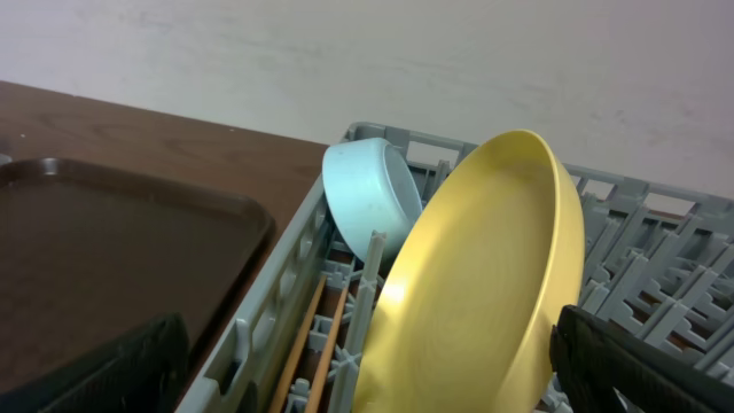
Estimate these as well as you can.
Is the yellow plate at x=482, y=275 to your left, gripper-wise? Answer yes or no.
No.
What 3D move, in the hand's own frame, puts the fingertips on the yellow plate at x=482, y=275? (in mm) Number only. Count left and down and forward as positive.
(-64, 49, 98)
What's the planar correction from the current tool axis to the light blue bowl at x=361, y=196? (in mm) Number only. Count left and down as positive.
(3, 44)
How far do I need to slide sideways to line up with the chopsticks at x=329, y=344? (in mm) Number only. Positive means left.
26
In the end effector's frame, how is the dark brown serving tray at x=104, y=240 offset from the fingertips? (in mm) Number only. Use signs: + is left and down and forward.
(243, 102, 227)
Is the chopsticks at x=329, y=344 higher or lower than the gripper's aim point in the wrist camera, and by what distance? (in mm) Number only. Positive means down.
136
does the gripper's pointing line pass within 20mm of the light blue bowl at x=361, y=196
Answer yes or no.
No.
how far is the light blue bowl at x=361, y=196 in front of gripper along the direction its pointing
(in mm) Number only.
195
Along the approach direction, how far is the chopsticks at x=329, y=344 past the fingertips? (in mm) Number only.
134
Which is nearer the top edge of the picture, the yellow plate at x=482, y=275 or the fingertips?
The yellow plate at x=482, y=275.
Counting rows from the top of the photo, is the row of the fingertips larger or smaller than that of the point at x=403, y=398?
Smaller.
